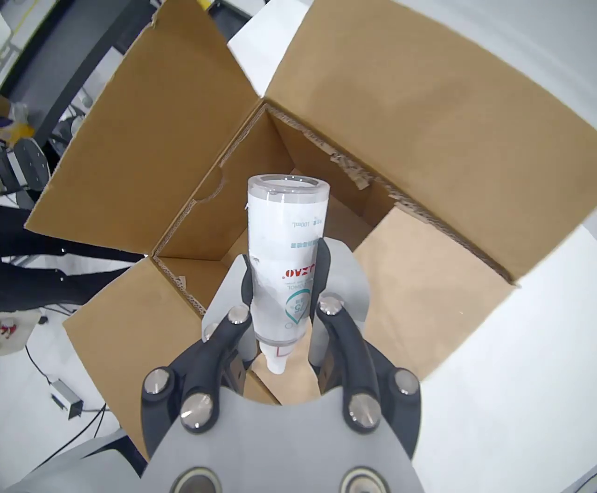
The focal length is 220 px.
Q1. Depth reading at the spot at [476, 300]?
A) 0.33 m
B) 0.19 m
A1. B)

Q2. Assess if the spot at [479, 181] is at a larger distance from the camera than the spot at [211, 362].
A) No
B) Yes
A2. B)

Q3. Estimate how far from the lens the spot at [130, 248] is.
A) 0.41 m
B) 0.25 m
C) 0.10 m
D) 0.16 m
A3. B)

Q4. Given the spot at [420, 46] and the spot at [476, 430], return the one closer to the camera.
A) the spot at [476, 430]
B) the spot at [420, 46]
A4. B)

Q5. Tell me the distance from the camera to the spot at [323, 93].
A) 0.34 m
B) 0.22 m
A5. B)

Q6. Estimate the true distance between the spot at [479, 181] and the spot at [323, 93].
A) 0.16 m
B) 0.08 m
A6. A)

